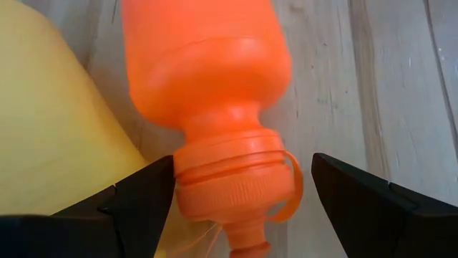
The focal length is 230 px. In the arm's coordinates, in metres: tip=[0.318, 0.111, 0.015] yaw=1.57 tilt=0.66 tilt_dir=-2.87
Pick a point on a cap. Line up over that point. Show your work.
Cap: pixel (232, 178)
Where the gripper would land: (250, 168)
Gap right in the image: about -0.003 m
Gap up in the image: about -0.006 m
Image right, in the arm's axes = (cos(yaw), sin(yaw)) = (cos(1.57), sin(1.57)) = (0.001, 1.000)
Image up, in the arm's axes = (-sin(yaw), cos(yaw)) = (-1.000, 0.001)
Move = gap right * image right + gap up * image up = -0.003 * (0.001, 1.000) + (-0.006) * (-1.000, 0.001) = (0.006, -0.003) m
New position = tip + move = (0.318, 0.111) + (0.006, -0.003) = (0.324, 0.108) m
Length of the move = sqrt(0.006^2 + (-0.003)^2) = 0.007 m
Lined up already (within 0.02 m)? 0.007 < 0.02, so yes
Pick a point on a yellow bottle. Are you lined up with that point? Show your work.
Yellow bottle: pixel (58, 129)
Where the gripper would land: (250, 168)
Gap right in the image: about -0.076 m
Gap up in the image: about 0.014 m
Image right, in the arm's axes = (cos(yaw), sin(yaw)) = (cos(1.57), sin(1.57)) = (0.001, 1.000)
Image up, in the arm's axes = (-sin(yaw), cos(yaw)) = (-1.000, 0.001)
Move = gap right * image right + gap up * image up = -0.076 * (0.001, 1.000) + 0.014 * (-1.000, 0.001) = (-0.014, -0.076) m
New position = tip + move = (0.318, 0.111) + (-0.014, -0.076) = (0.304, 0.035) m
Length of the move = sqrt((-0.014)^2 + (-0.076)^2) = 0.077 m
Lined up (within 0.02 m)? 0.077 >= 0.02, so no
